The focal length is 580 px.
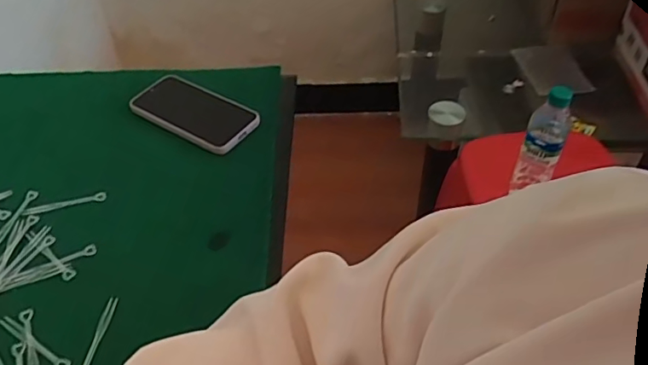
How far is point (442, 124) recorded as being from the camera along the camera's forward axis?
45.68 inches

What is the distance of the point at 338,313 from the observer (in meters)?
0.390

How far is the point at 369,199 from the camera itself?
1554 millimetres

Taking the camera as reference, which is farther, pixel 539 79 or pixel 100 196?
pixel 539 79

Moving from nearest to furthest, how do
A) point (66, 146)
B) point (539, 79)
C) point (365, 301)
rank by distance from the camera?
point (365, 301) → point (66, 146) → point (539, 79)

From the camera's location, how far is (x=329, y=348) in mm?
392

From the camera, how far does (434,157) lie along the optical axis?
4.105 feet

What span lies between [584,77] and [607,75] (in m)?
0.050

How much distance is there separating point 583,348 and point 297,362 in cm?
21.0

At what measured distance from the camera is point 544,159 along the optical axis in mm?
889

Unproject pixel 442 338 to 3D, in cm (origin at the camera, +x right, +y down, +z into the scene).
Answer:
(6.5, 8.5, 31.9)

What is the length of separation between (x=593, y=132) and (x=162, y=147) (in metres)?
0.819

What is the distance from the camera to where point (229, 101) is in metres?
0.716

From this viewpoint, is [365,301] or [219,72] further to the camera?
[219,72]

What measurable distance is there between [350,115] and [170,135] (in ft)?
3.832

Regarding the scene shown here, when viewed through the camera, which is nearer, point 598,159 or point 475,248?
point 475,248

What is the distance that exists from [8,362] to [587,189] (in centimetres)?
47.3

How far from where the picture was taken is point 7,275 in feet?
1.819

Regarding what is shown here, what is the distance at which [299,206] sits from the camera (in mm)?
1559

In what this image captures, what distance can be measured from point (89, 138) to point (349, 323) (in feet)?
1.440

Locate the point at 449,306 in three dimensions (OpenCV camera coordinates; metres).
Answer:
(0.068, 0.067, 0.315)

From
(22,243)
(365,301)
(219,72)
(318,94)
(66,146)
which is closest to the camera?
(365,301)

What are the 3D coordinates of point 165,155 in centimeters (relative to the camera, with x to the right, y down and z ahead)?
(-19.1, -3.3, 70.5)
